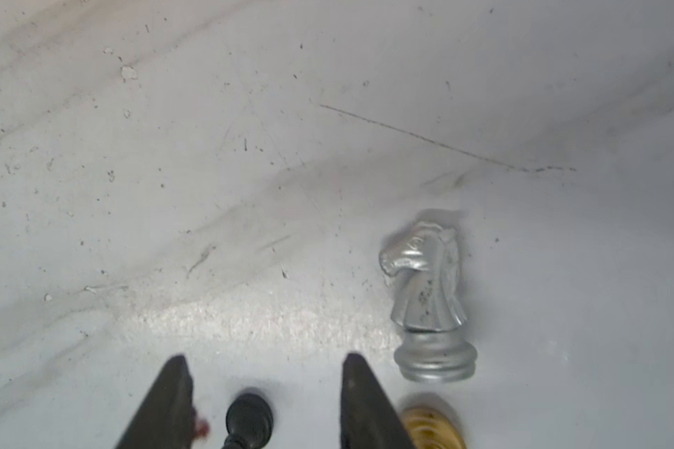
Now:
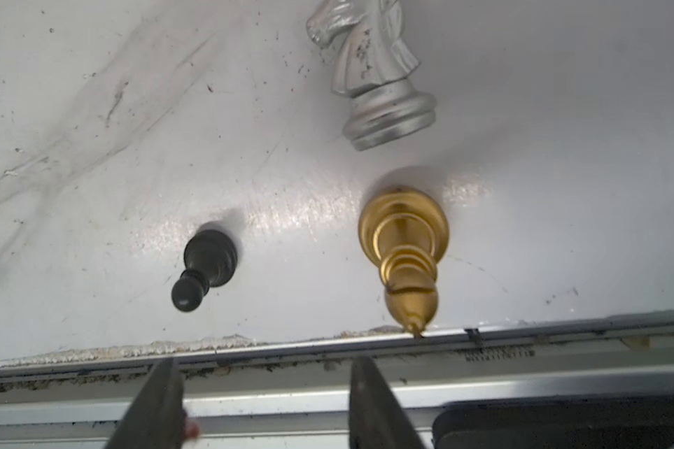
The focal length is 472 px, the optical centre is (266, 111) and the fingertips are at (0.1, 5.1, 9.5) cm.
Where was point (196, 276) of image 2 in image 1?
[240, 442]
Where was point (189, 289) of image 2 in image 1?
out of view
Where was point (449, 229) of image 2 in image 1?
out of view
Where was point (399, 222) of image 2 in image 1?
[427, 448]
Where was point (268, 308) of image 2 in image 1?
out of view
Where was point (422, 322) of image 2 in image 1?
out of view
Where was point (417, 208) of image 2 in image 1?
[445, 439]
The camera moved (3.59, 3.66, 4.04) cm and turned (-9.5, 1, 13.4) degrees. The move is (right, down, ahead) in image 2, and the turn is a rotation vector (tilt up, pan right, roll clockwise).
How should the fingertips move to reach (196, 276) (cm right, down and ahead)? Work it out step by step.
In image 1: (240, 442)
Lens distortion: small
Without the rotation = (240, 442) rotated by (9.5, -1, -13.4) degrees = (296, 335)
Shift in x = 296 - 196 = 100 px
Pixels from centre = 296 - 266 = 30 px
Depth = (focal length * move right - pixels from centre * move ahead) / shift = (472 * 3.59 - 30 * 4.04) / 100 = (1694.48 - 121.2) / 100 = 1573.28 / 100 = 15.7 cm
Right of the camera: about -2.3 cm
Down from the camera: about 5.1 cm
Offset = (right, down, depth) - fingertips = (-2.3, 5.1, 15.7) - (0.1, 5.1, 9.5) = (-2.4, 0.0, 6.2) cm
If I closed now, would that point be between the fingertips? no
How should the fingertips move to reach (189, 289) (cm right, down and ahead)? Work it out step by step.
In image 1: out of view, so can't triangulate
Estimated depth: about 16.0 cm
Right of the camera: about -2.6 cm
Down from the camera: about 5.7 cm
Offset = (right, down, depth) - fingertips = (-2.6, 5.7, 16.0) - (0.1, 5.1, 9.5) = (-2.7, 0.6, 6.5) cm
If I closed now, would that point be between the fingertips? no
